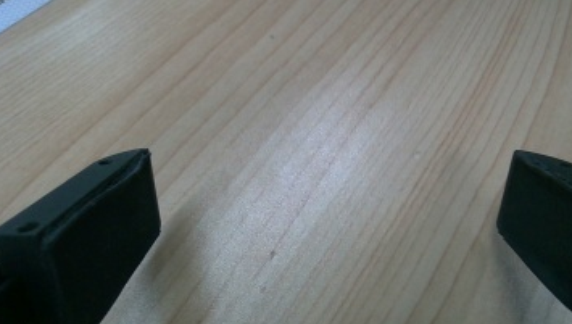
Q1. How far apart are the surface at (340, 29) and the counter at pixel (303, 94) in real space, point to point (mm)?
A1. Approximately 36 mm

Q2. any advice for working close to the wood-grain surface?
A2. Come down slowly and avoid dragging anything hard across it, so it doesn't get scratched.

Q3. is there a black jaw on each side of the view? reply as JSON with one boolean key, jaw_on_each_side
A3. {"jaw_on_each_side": true}

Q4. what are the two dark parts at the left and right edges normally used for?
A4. They're normally used to pinch and hold objects.

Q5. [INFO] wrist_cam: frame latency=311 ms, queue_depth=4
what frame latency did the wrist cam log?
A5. The logged frame latency was 311 ms.

